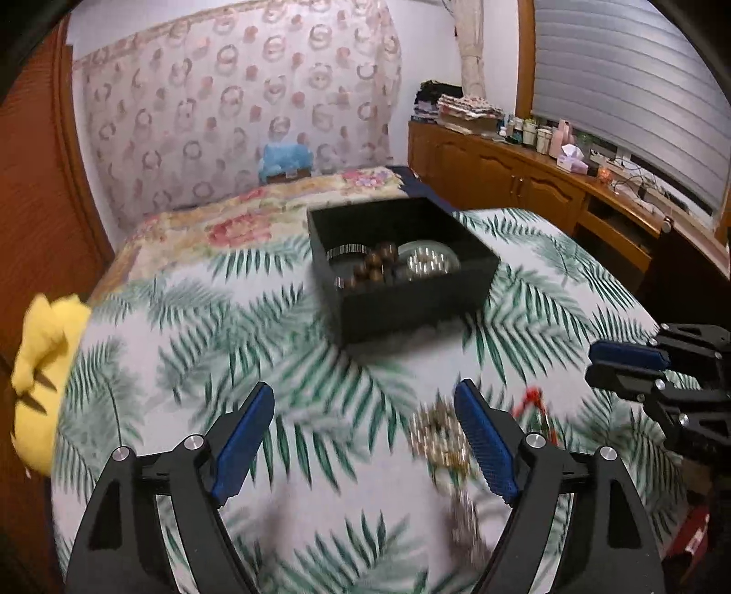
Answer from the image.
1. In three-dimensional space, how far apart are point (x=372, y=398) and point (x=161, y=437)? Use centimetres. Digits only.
15.8
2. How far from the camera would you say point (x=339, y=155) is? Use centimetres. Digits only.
184.0
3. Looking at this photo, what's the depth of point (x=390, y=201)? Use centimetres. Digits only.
26.8
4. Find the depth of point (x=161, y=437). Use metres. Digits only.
0.147
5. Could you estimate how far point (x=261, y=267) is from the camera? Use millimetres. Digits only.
281
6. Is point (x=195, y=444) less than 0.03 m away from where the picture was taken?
no
